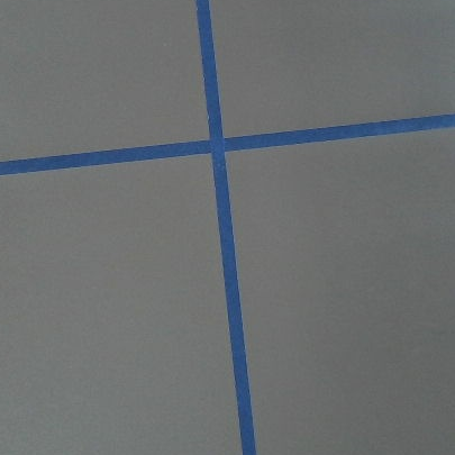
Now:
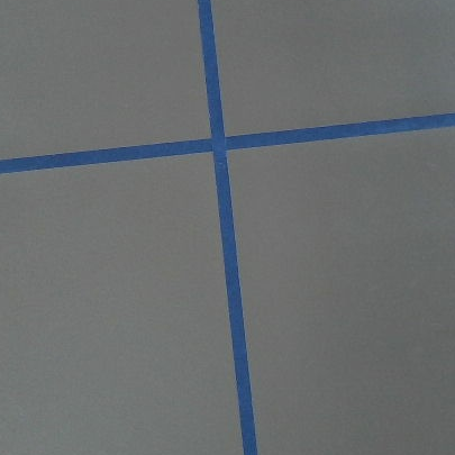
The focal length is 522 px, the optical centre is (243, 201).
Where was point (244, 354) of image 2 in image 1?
[243, 355]
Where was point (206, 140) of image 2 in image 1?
[204, 142]
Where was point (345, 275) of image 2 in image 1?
[344, 276]
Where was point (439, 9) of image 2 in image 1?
[437, 11]
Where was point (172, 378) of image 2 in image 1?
[171, 379]
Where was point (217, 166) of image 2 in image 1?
[216, 168]
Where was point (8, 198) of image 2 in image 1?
[7, 199]
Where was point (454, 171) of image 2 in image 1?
[452, 172]
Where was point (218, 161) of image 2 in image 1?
[217, 162]
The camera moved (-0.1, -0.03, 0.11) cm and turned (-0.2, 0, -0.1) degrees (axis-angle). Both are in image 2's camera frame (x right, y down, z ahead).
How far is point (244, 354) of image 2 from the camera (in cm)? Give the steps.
Same point in image 1: (243, 355)
Lens distortion: small
With the camera's turn undone = (243, 355) rotated by (0.2, 0, 0.1) degrees = (243, 353)
Shift in x = 243 − 244 = -1 px, too small to triangulate
Estimated depth ≈ 38.4 cm
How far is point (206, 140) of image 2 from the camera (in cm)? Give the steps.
Same point in image 1: (204, 142)
Lens distortion: small
With the camera's turn undone = (204, 142) rotated by (0.2, 0, 0.1) degrees = (204, 140)
Shift in x = 204 − 206 = -2 px, too small to triangulate
Estimated depth ≈ 38.7 cm
